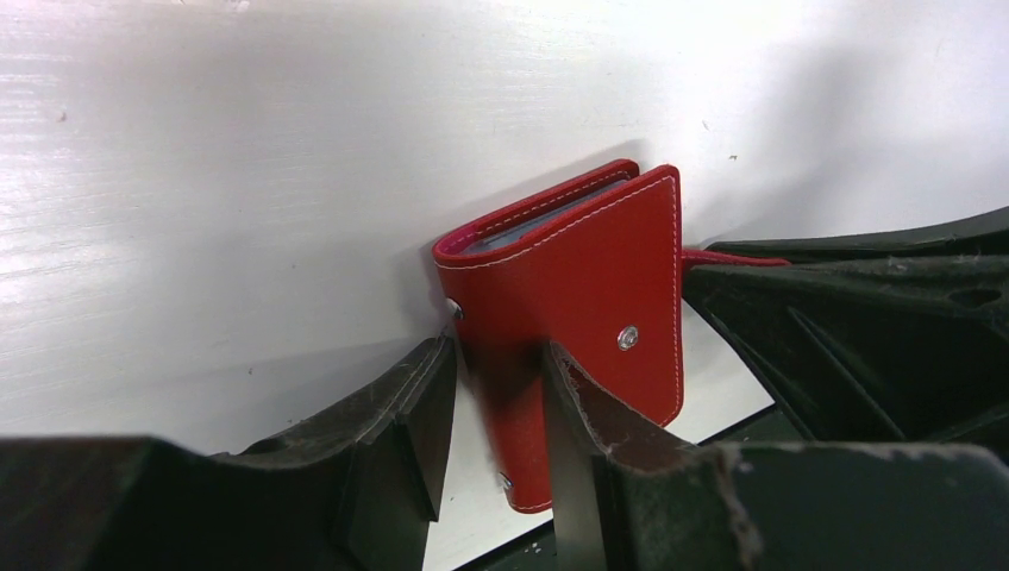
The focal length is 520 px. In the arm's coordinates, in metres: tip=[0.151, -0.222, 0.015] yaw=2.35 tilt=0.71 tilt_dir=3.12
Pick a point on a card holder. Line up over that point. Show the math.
Card holder: at (562, 268)
Going straight down, the gripper lands at: (495, 348)
Offset right in the picture: about 0.017 m
Offset up in the picture: about 0.024 m
Picture right, in the arm's axes = (cos(yaw), sin(yaw)) = (cos(2.35), sin(2.35)) = (-0.703, 0.711)
Picture up, in the arm's axes = (-sin(yaw), cos(yaw)) = (-0.711, -0.703)
Move = offset right * picture right + offset up * picture up = 0.017 * (-0.703, 0.711) + 0.024 * (-0.711, -0.703) = (-0.029, -0.005) m
Goal = tip + move = (0.151, -0.222) + (-0.029, -0.005) = (0.122, -0.227) m
Distance to move = sqrt((-0.029)^2 + (-0.005)^2) = 0.029 m
Lined up before moving (within 0.02 m)? 0.029 >= 0.02, so no
